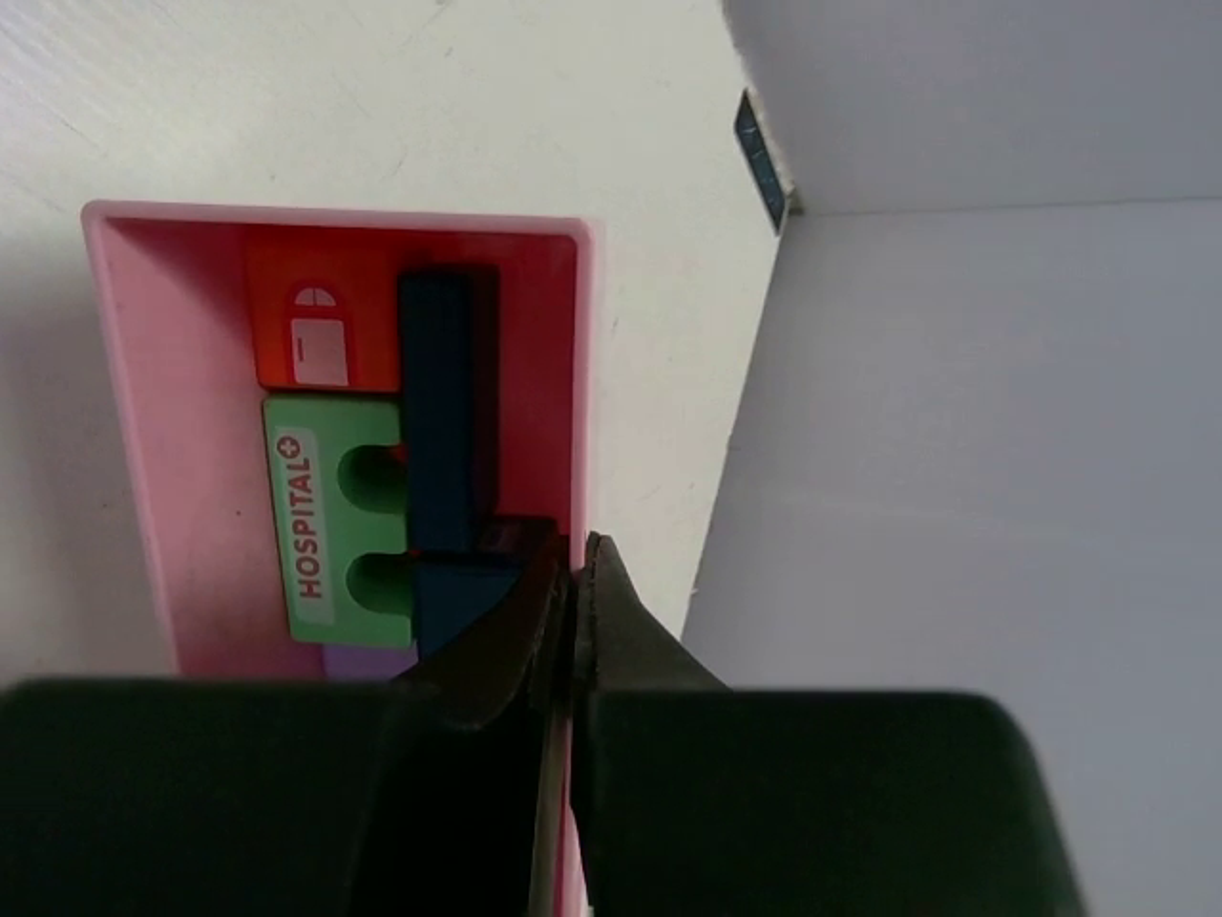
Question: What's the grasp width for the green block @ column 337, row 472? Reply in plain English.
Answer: Looks like 2.7 cm.

